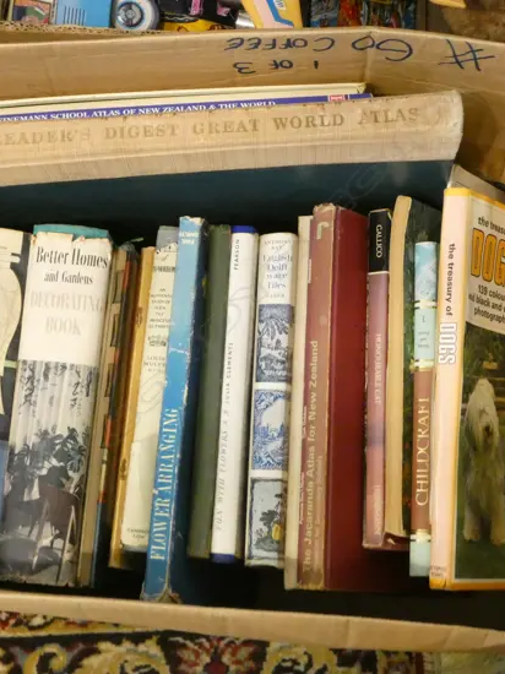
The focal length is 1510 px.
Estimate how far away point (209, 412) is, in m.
1.18
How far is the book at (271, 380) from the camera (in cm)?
118.5
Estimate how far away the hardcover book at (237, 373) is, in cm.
118.5
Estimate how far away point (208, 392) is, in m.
1.18
